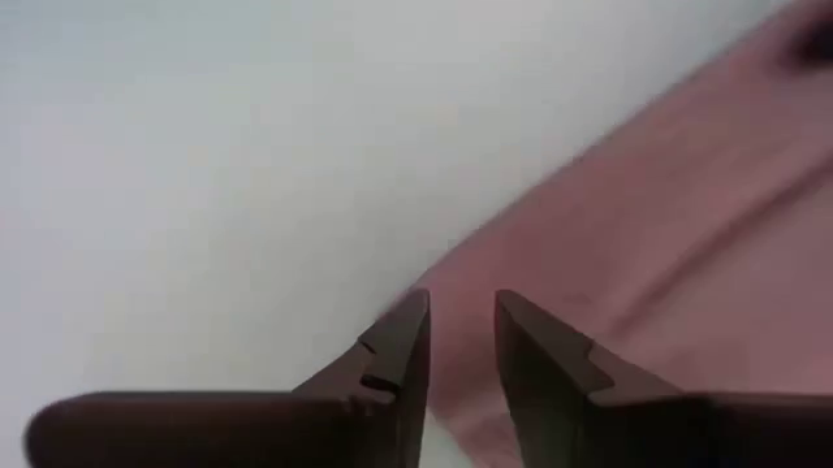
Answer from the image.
how far do I still have to push forward to be even with the cloth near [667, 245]
Answer: About 0.064 metres.
In the left-right direction, how far is the cloth from the fingers?
Answer: Close to 0.092 metres right.
